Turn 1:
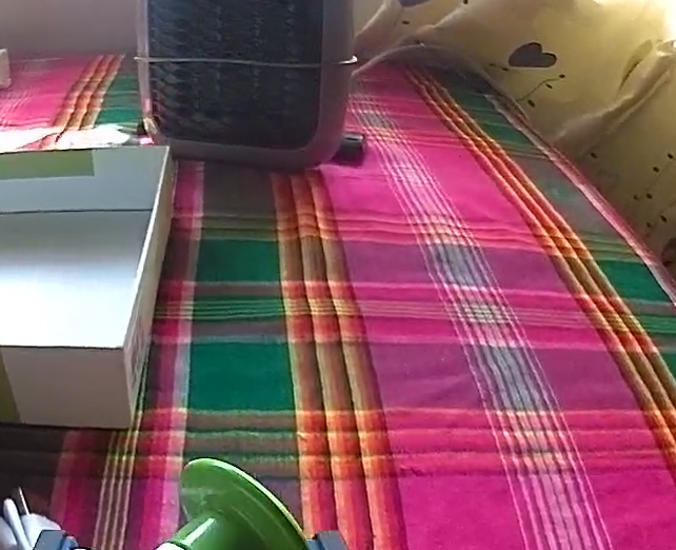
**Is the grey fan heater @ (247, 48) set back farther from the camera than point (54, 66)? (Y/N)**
N.

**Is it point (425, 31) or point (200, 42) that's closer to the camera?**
Point (200, 42).

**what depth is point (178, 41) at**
Around 32.6 cm.

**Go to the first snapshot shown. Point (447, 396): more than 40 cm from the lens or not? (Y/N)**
N.

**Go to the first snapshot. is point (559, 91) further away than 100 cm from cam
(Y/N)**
N.

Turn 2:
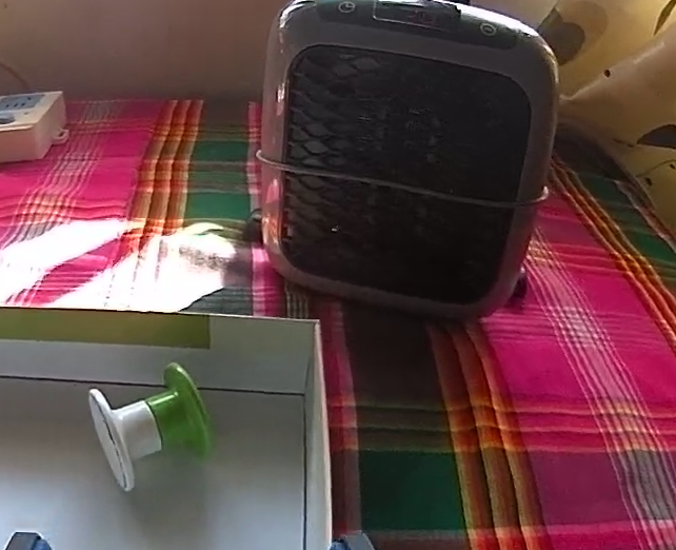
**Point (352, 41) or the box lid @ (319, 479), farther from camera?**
Point (352, 41).

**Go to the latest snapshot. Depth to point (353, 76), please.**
Around 23.7 cm.

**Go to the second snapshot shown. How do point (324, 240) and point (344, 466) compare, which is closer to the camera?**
Point (344, 466).

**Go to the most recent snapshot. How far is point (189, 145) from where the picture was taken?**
Around 42.7 cm.

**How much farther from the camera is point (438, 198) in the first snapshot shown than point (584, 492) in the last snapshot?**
14.3 cm.

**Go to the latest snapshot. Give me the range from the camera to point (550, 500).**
Around 21.7 cm.

